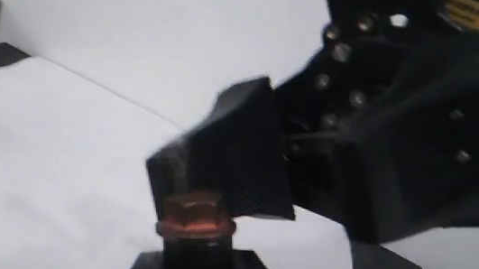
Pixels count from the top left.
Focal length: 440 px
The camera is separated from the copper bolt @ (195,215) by 11 centimeters.
